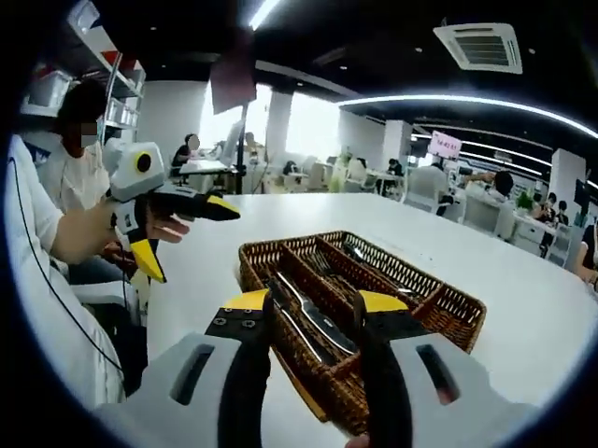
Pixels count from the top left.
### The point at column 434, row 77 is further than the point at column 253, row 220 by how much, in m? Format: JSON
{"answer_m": 1.87}

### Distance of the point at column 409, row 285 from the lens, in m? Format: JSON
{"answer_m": 0.31}

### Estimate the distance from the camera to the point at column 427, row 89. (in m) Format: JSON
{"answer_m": 2.98}

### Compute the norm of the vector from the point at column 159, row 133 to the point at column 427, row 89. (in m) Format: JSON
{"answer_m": 5.53}

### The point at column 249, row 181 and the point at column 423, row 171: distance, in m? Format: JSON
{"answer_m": 2.32}

